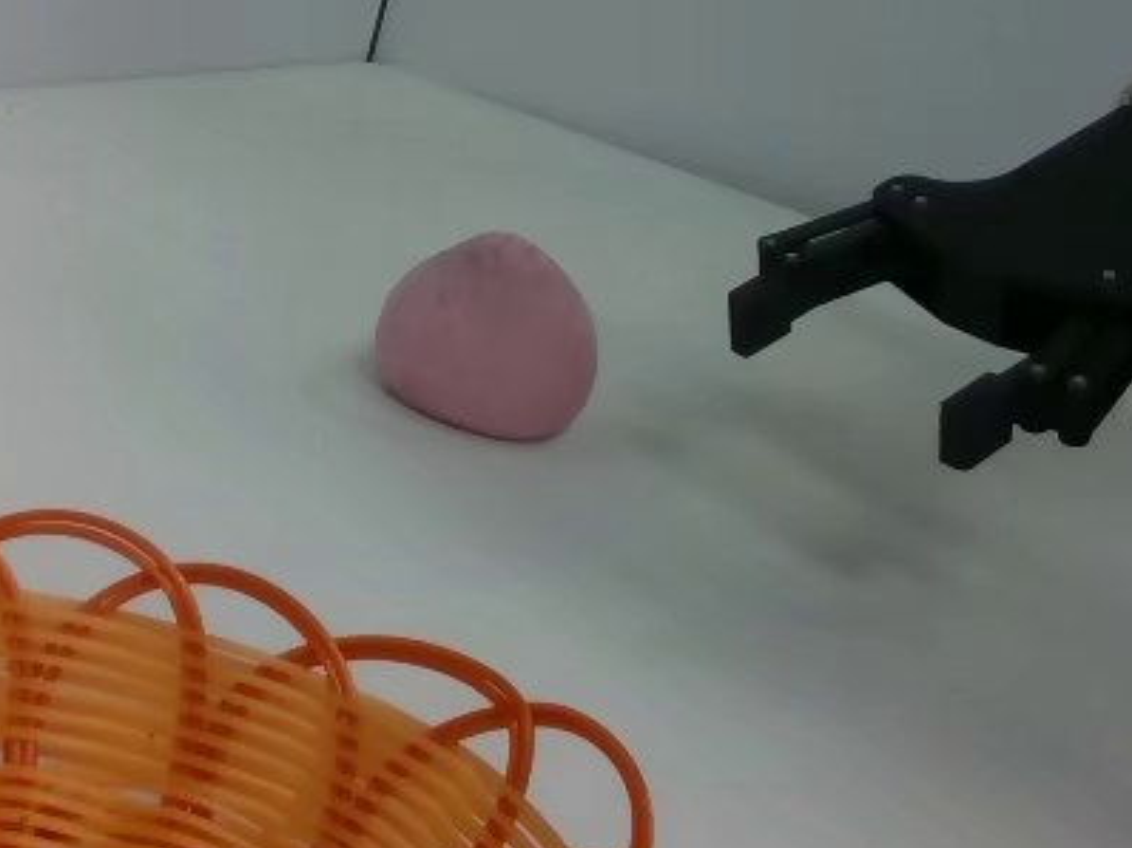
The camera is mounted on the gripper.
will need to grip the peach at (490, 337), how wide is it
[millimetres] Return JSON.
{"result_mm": 63}
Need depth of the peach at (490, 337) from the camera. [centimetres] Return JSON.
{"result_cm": 48.2}
